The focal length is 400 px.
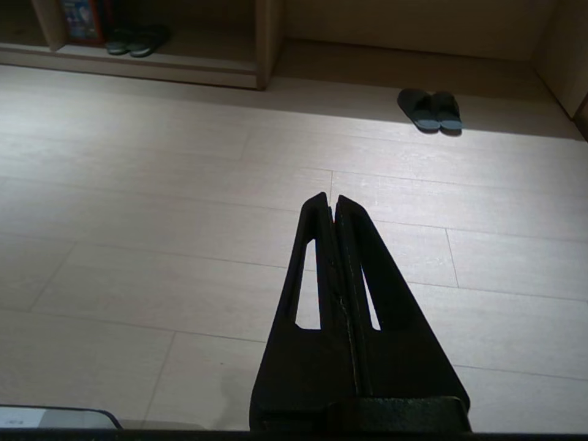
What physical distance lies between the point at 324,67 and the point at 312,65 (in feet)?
0.18

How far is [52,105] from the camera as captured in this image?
4.536ft

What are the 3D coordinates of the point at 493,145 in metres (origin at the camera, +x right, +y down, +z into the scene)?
(0.689, -0.259, 1.340)

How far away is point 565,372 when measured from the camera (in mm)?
772

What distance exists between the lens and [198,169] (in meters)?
1.17

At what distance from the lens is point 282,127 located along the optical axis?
4.475 ft

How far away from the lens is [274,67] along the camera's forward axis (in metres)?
1.68

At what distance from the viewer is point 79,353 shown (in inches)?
29.98

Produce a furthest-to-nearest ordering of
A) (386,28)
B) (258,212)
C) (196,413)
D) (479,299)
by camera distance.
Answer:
(386,28), (258,212), (479,299), (196,413)

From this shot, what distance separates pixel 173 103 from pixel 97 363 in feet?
3.23

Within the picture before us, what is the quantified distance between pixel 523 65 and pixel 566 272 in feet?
4.17

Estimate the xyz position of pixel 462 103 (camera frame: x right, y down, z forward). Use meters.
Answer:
(0.659, -0.458, 1.529)

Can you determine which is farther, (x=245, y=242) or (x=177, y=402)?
(x=245, y=242)

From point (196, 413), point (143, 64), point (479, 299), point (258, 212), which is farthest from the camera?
point (143, 64)

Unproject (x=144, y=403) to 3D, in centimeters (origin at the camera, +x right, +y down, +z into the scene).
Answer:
(-26.5, 32.5, 70.2)

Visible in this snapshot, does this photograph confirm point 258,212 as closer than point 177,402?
No

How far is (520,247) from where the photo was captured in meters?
1.01

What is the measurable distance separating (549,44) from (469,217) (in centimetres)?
113.5

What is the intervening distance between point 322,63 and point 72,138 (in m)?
1.04

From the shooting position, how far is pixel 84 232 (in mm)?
979

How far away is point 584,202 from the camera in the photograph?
114.8 cm

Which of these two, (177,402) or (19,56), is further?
(19,56)

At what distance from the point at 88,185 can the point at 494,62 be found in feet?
5.88
